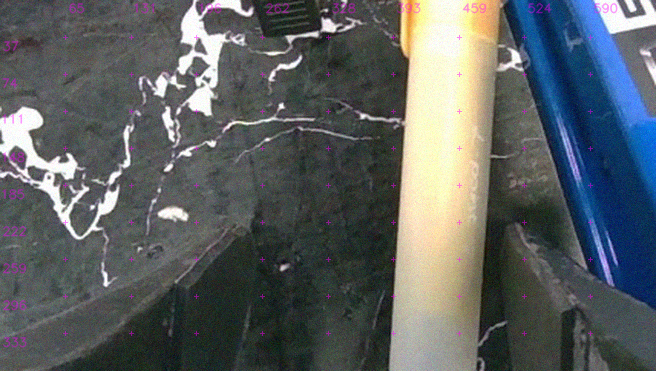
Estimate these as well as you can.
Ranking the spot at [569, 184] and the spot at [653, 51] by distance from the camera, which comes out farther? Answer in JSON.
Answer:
{"answer": "spot at [569, 184]"}
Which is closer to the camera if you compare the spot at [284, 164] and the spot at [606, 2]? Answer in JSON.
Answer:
{"answer": "spot at [606, 2]"}
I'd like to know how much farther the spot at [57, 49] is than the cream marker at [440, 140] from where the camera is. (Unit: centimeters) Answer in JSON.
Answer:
{"answer_cm": 2.9}
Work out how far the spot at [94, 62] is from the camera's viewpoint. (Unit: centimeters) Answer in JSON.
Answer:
{"answer_cm": 16.8}
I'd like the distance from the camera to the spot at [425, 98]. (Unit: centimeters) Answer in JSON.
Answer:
{"answer_cm": 14.1}
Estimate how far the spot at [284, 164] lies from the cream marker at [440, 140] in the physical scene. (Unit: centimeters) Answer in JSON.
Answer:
{"answer_cm": 4.0}
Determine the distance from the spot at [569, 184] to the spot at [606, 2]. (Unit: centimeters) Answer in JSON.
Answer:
{"answer_cm": 4.6}
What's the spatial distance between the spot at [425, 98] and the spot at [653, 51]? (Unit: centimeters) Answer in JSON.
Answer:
{"answer_cm": 4.9}
